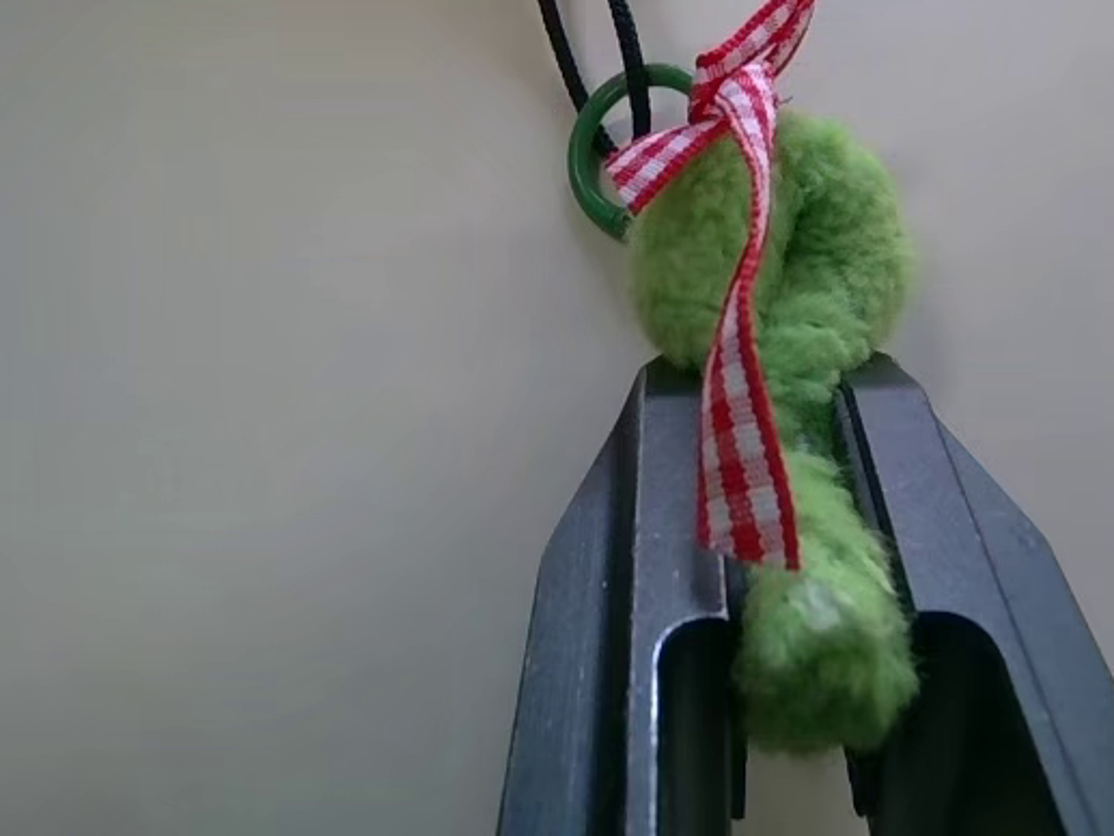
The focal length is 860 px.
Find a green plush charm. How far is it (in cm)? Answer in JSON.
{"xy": [772, 263], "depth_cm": 8.8}
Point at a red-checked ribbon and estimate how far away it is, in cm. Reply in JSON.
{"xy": [744, 490], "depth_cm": 6.8}
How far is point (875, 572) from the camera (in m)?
0.063
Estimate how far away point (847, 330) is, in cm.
8.6
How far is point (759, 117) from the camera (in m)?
0.084
